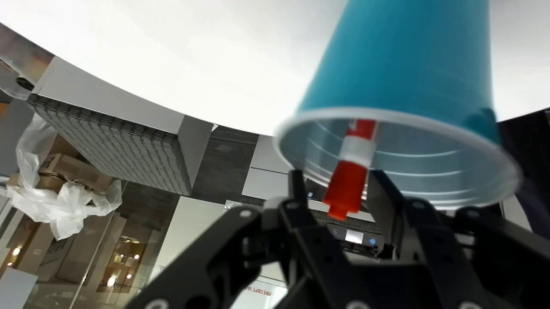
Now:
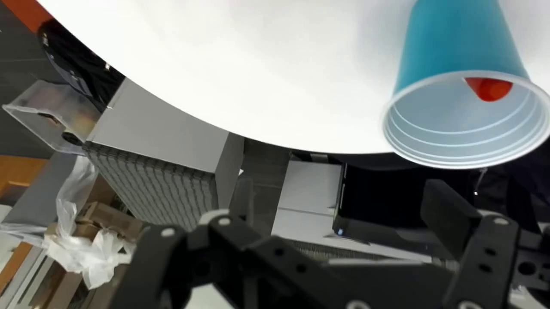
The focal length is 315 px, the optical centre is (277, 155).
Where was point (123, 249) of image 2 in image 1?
[91, 202]
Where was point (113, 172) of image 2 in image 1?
[67, 128]
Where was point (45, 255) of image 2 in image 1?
[13, 204]
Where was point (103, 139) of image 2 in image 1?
[50, 92]
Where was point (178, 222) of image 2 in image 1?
[146, 179]
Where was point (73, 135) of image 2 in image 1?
[27, 81]
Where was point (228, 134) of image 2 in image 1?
hidden
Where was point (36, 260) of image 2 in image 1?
[4, 208]
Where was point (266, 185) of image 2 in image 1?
[242, 141]
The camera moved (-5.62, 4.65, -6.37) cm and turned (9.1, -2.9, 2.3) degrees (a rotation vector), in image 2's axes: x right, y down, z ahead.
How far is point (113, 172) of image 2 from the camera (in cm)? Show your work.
Match in image 1: (67, 128)
Lens distortion: small
Corrected for the turn = (67, 128) rotated by (-9.1, 2.9, -2.3) degrees = (89, 186)
Disparity in x = 89 − 113 = -24 px
Pixels from centre = 89 − 277 = -188 px
Depth = (focal length × move right − pixels from centre × move ahead) ÷ disparity = (315 × (-5.62) − (-188) × (-6.37)) ÷ (-24) = (-1770.3 − 1197.56) ÷ (-24) = -2967.86 ÷ (-24) = 123.7 cm
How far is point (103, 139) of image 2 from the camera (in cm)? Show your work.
Match in image 1: (50, 92)
Lens distortion: small
Corrected for the turn = (50, 92) rotated by (-9.1, 2.9, -2.3) degrees = (76, 152)
Disparity in x = 76 − 103 = -27 px
Pixels from centre = 76 − 277 = -201 px
Depth = (focal length × move right − pixels from centre × move ahead) ÷ disparity = (315 × (-5.62) − (-201) × (-6.37)) ÷ (-27) = (-1770.3 − 1280.37) ÷ (-27) = -3050.67 ÷ (-27) = 113.0 cm
